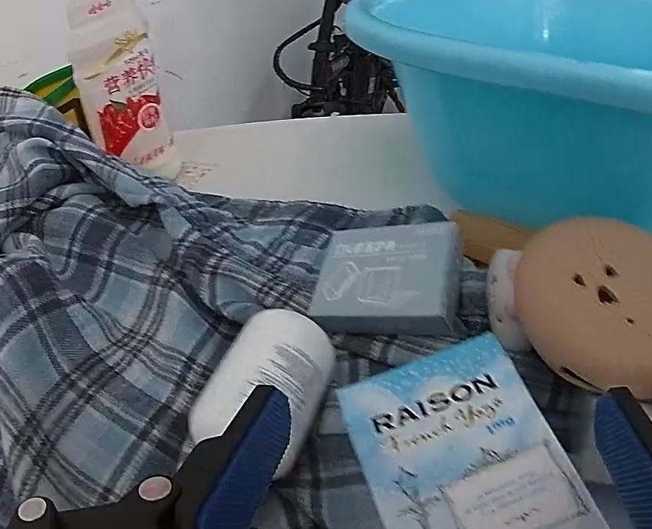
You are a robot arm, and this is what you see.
The grey box at (388,278) or the tan disc at (613,305): which one is nearer the camera?
tan disc
Depth estimate for the blue basin at (590,112), please. Give it in inches. Number only.
6.5
Find the depth of pixel (61,176). Give it in inches. Number only.
10.9
